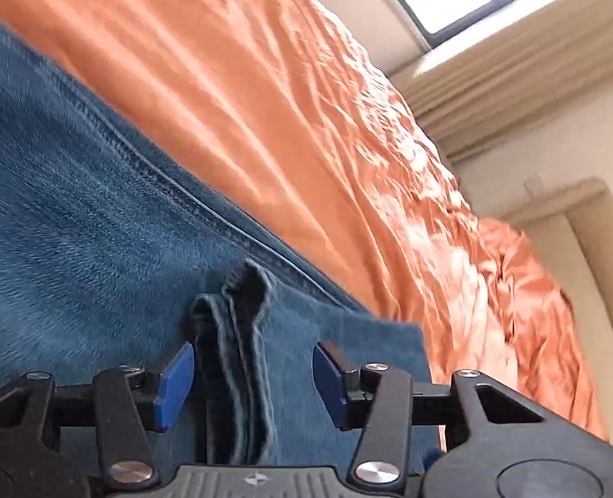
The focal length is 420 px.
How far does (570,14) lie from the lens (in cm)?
125.6

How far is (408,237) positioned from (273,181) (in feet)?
0.939

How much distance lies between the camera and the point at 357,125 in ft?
1.952

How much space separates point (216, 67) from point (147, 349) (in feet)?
0.862

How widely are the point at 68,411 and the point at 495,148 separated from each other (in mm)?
2171

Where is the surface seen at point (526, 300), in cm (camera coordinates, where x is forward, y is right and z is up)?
(104.6, 61.9, -13.9)

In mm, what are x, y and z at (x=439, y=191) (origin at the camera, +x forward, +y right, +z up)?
(845, 282, 120)

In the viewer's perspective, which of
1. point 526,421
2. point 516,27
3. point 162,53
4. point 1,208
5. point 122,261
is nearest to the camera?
point 526,421

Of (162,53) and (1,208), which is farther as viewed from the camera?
(162,53)

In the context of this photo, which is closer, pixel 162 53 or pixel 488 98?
pixel 162 53

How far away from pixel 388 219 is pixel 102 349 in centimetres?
42.7

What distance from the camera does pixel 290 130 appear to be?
384mm

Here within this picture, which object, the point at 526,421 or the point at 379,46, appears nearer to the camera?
the point at 526,421

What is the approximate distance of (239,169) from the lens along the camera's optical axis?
0.280m

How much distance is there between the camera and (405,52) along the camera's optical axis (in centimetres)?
163.1

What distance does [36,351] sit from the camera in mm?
112

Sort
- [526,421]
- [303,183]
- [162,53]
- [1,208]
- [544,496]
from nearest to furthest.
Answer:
[544,496], [526,421], [1,208], [162,53], [303,183]

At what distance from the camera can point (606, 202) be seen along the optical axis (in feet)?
4.350

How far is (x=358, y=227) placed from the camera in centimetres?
42.2

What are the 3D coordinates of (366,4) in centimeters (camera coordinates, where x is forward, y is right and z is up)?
(143.6, 26.0, 96.0)

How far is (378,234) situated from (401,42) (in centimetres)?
145.4

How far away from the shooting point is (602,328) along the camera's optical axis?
1.156 meters

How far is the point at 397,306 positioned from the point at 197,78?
0.937ft
